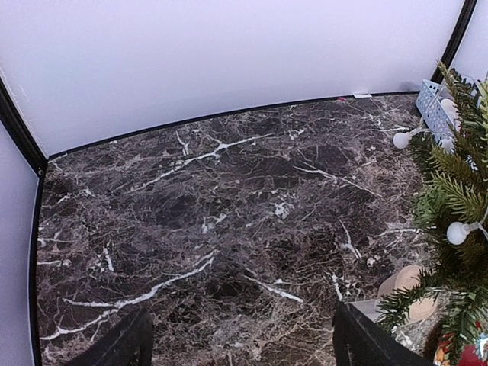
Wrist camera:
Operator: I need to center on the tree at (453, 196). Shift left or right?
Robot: right
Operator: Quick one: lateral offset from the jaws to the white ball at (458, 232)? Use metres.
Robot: 0.14 metres right
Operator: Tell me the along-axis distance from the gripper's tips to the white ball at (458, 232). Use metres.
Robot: around 0.04 metres
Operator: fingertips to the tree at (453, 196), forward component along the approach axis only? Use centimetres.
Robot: around 6 centimetres
